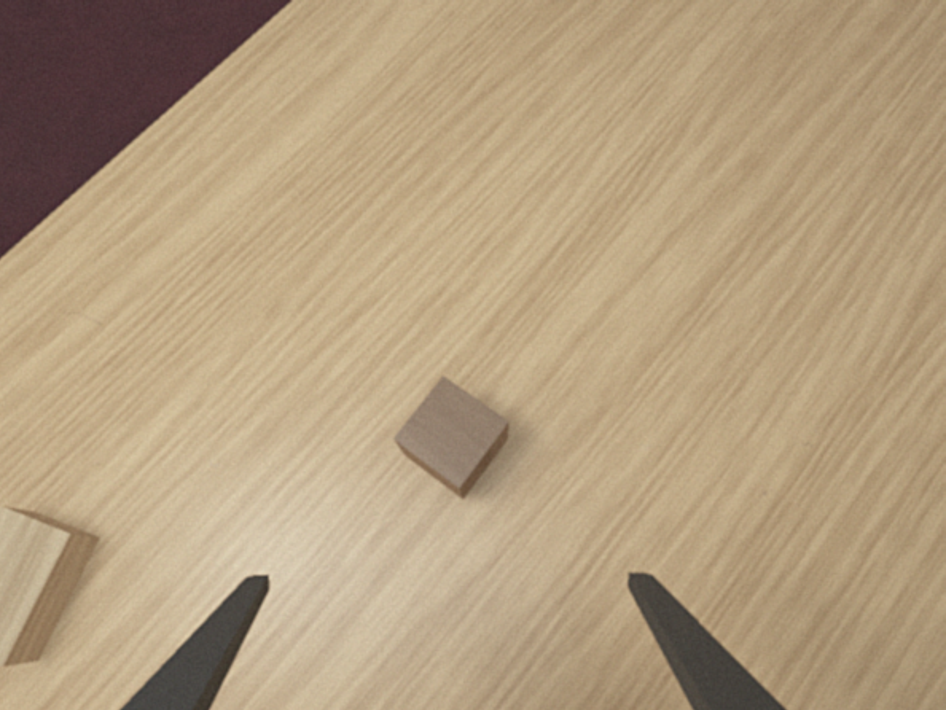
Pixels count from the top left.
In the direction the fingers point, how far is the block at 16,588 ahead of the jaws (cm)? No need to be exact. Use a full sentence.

Along the tool axis, the block at 16,588 sits beyond the tool tip by 9 centimeters.

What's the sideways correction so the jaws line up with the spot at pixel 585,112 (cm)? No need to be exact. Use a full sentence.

Seen from the wrist camera, the spot at pixel 585,112 is offset from the fingertips by 7 centimeters to the right.

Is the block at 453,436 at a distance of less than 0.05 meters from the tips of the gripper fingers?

No.

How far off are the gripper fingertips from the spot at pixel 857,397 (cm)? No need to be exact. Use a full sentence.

The straight-line distance between the gripper tips and the spot at pixel 857,397 is 21 centimeters.

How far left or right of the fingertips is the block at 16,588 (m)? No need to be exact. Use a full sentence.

In the left-right direction, the block at 16,588 is displaced from the claw by 0.17 meters to the left.

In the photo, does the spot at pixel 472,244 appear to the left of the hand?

No.

